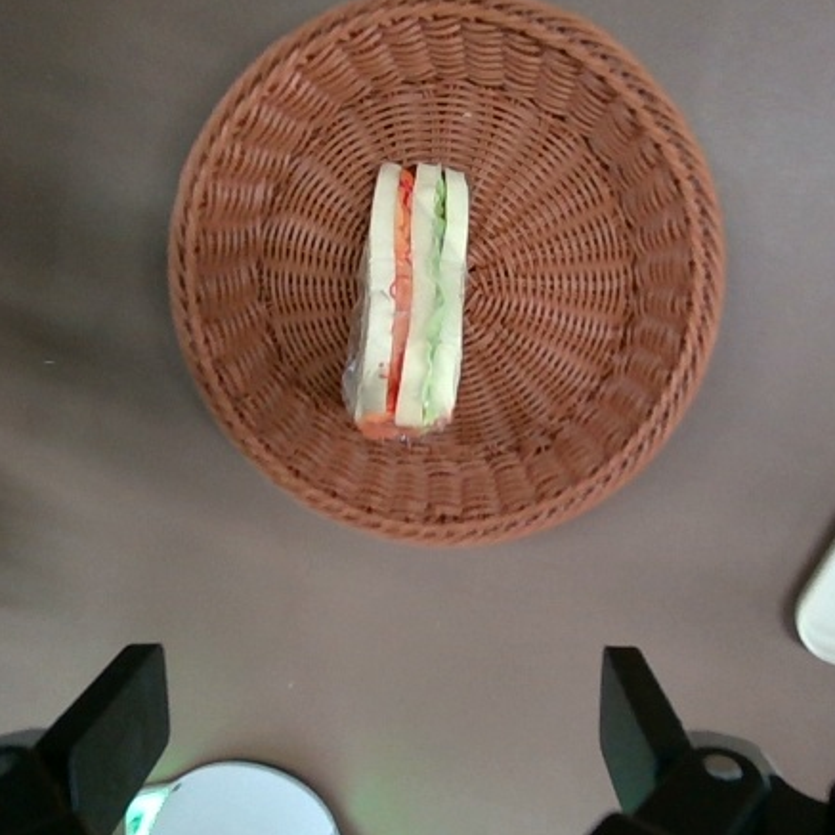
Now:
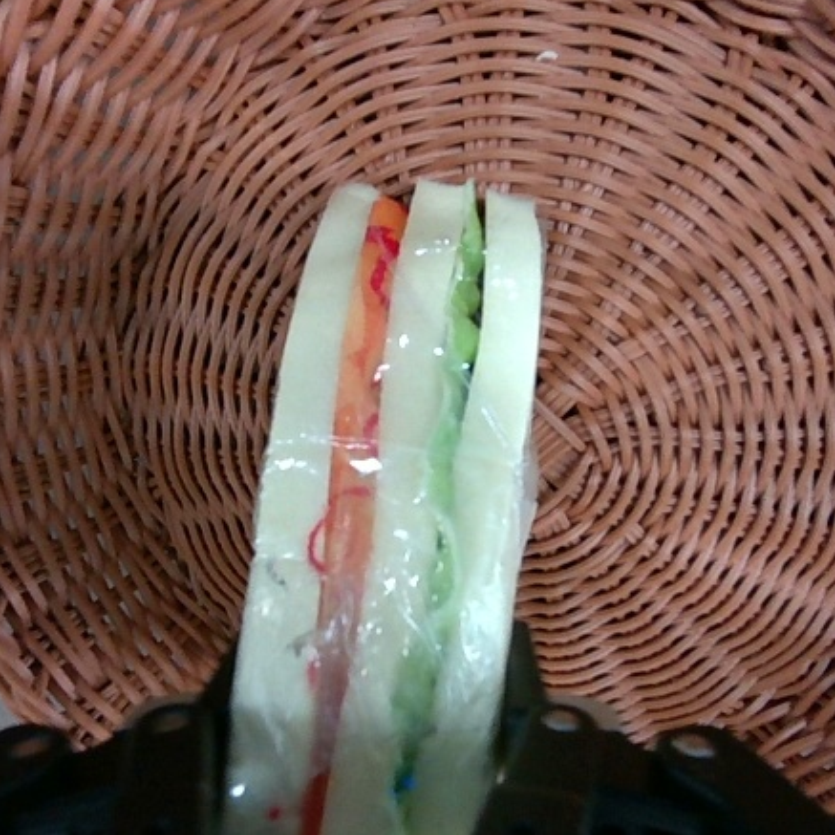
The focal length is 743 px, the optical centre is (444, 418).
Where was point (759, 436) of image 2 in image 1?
[550, 282]
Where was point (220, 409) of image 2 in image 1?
[309, 265]
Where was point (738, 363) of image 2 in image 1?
[541, 249]
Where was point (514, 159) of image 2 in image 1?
[452, 157]
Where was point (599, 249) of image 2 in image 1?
[485, 197]
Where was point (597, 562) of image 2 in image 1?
[482, 342]
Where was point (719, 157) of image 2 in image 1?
[535, 162]
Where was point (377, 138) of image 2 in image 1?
[393, 144]
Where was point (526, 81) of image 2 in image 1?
[458, 125]
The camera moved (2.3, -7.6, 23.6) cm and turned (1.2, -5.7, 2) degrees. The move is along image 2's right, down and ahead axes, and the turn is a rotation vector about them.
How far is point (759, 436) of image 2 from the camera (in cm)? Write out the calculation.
In image 1: (550, 282)
Lens distortion: small
With the camera's turn undone = (550, 282) rotated by (-1.2, 5.7, -2) degrees = (622, 291)
Parallax in y = 291 - 436 = -145 px
Pixels from centre = 291 - 418 = -127 px
Depth = (focal length * move down - pixels from centre * move ahead) / parallax = (743 * (-7.6) - (-127) * 23.6) / (-145) = (-5646.8 - (-2997.2)) / (-145) = -2649.6 / (-145) = 18.3 cm
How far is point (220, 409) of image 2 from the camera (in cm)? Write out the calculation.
In image 1: (309, 265)
Lens distortion: small
With the camera's turn undone = (309, 265) rotated by (-1.2, 5.7, -2) degrees = (380, 287)
Parallax in x = 380 - 220 = 160 px
Pixels from centre = 380 - 444 = -64 px
Depth = (focal length * move right - pixels from centre * move ahead) / parallax = (743 * 2.3 - (-64) * 23.6) / 160 = (1708.9 - (-1510.4)) / 160 = 3219.3 / 160 = 20.1 cm
